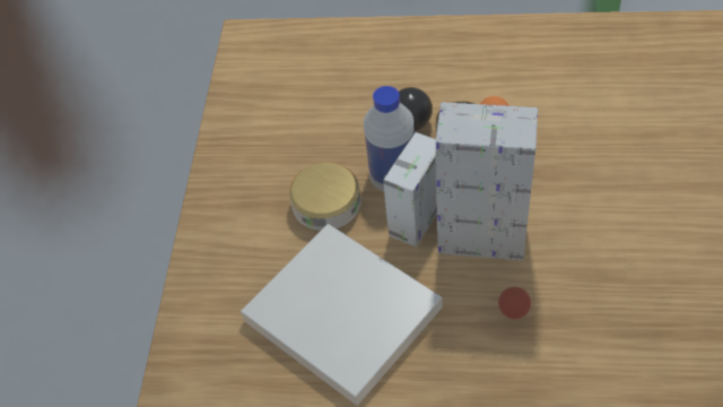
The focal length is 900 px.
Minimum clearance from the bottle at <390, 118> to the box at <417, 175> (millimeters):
12 mm
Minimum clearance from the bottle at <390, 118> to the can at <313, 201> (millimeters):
21 mm
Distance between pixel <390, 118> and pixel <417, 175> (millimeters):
81 mm
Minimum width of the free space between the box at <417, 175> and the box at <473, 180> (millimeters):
7 mm
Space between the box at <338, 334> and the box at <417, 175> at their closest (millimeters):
40 mm
